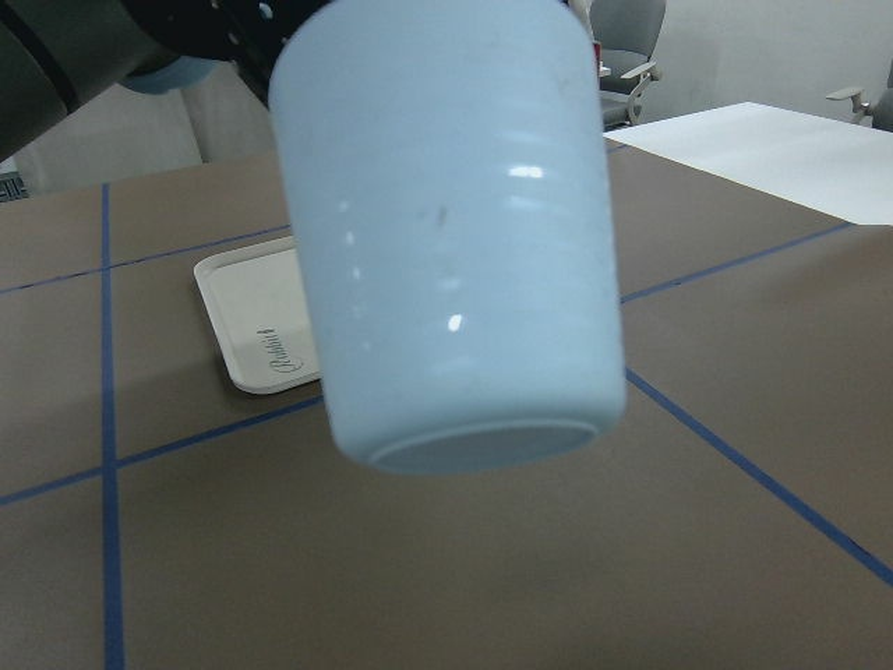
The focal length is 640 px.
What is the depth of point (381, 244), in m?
0.129
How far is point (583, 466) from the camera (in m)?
0.445
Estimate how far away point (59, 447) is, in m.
0.510
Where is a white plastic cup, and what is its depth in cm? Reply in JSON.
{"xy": [438, 124], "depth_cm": 12.8}
